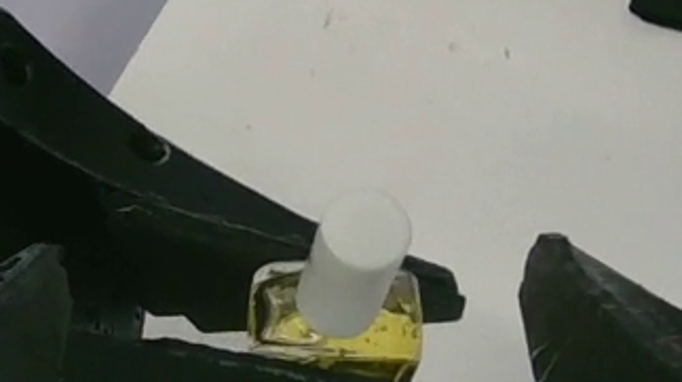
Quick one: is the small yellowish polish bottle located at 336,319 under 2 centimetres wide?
no
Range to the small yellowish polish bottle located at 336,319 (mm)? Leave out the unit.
168
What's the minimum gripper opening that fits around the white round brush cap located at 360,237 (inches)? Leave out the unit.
0.6
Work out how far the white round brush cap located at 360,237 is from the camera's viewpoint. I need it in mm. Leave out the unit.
150
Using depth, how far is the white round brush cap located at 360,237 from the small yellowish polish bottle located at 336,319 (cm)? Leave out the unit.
2.5
